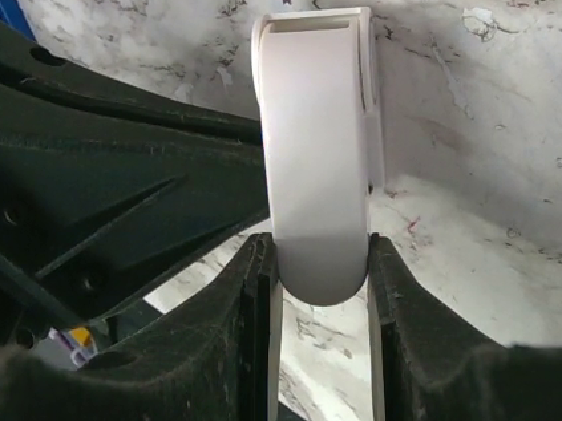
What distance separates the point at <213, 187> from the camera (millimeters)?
The depth is 163 millimeters.
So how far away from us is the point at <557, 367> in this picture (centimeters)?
It's about 3.2 centimeters away.
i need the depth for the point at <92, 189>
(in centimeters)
About 16.0 centimeters from the camera.
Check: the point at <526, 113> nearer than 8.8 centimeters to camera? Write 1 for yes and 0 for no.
0
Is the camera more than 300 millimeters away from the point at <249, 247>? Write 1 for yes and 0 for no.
0
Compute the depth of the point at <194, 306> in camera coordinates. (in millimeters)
I'd say 99 millimeters.
